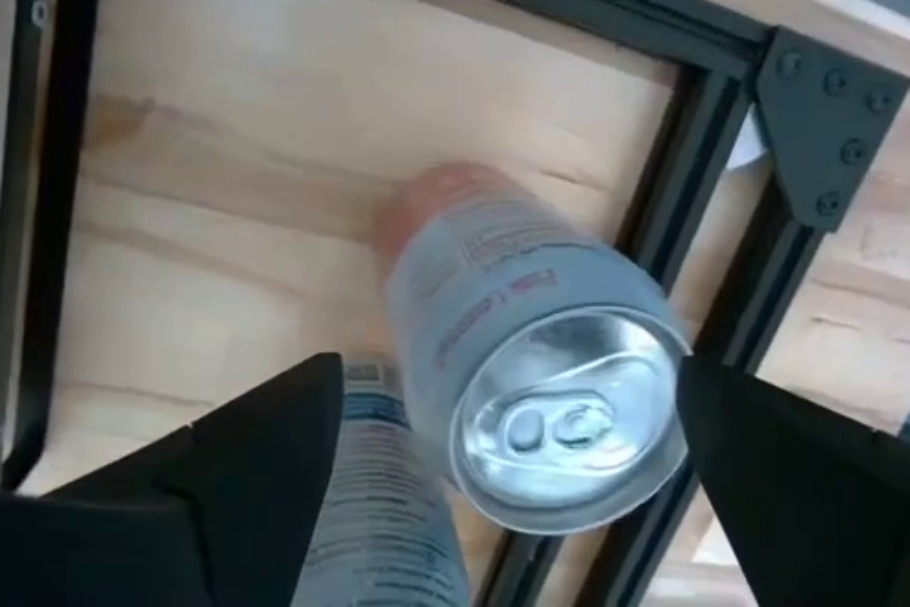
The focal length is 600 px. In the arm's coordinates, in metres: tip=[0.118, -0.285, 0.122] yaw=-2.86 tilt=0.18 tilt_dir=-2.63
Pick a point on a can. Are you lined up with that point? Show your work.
Can: at (543, 347)
Going straight down, the gripper lands at: (509, 370)
Error right in the image ~ 0.006 m
Error up in the image ~ 0.003 m
Image right, in the arm's axes = (cos(yaw), sin(yaw)) = (cos(-2.86), sin(-2.86)) = (-0.961, -0.278)
Image up, in the arm's axes = (-sin(yaw), cos(yaw)) = (0.278, -0.961)
Move = error right * image right + error up * image up = 0.006 * (-0.961, -0.278) + 0.003 * (0.278, -0.961) = (-0.005, -0.005) m
Target = tip + move = (0.118, -0.285) + (-0.005, -0.005) = (0.113, -0.290) m
Distance to move = sqrt((-0.005)**2 + (-0.005)**2) = 0.007 m
Lined up (within 0.02 m)? 0.007 < 0.02, so yes
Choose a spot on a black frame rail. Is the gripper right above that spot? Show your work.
Black frame rail: at (826, 96)
Going straight down, the gripper lands at: (509, 370)
Error right in the image ~ 0.127 m
Error up in the image ~ 0.048 m
Image right, in the arm's axes = (cos(yaw), sin(yaw)) = (cos(-2.86), sin(-2.86)) = (-0.961, -0.278)
Image up, in the arm's axes = (-sin(yaw), cos(yaw)) = (0.278, -0.961)
Move = error right * image right + error up * image up = 0.127 * (-0.961, -0.278) + 0.048 * (0.278, -0.961) = (-0.109, -0.081) m
Target = tip + move = (0.118, -0.285) + (-0.109, -0.081) = (0.009, -0.366) m
Distance to move = sqrt((-0.109)**2 + (-0.081)**2) = 0.136 m
Lined up (within 0.02 m)? 0.136 >= 0.02, so no
